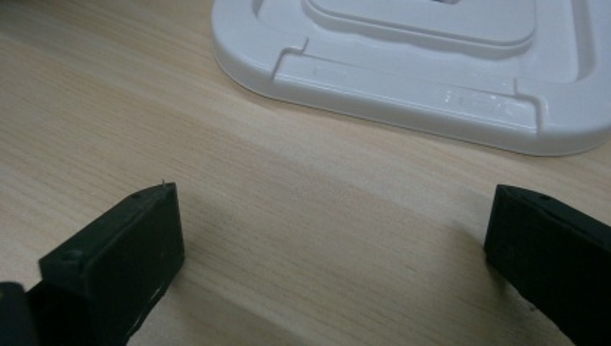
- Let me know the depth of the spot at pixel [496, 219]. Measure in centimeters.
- From the viewpoint of this photo, the spot at pixel [496, 219] is 7.9 centimeters away.
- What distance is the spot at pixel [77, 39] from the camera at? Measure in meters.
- The depth of the spot at pixel [77, 39] is 0.138 meters.
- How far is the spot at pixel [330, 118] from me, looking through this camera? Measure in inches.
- From the viewpoint of this photo, the spot at pixel [330, 118] is 4.7 inches away.
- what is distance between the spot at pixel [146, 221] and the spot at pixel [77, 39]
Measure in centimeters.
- Going straight from the spot at pixel [146, 221] to the spot at pixel [77, 39] covers 12.2 centimeters.
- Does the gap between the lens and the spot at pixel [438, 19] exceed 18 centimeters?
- no
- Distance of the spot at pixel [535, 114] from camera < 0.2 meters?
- yes
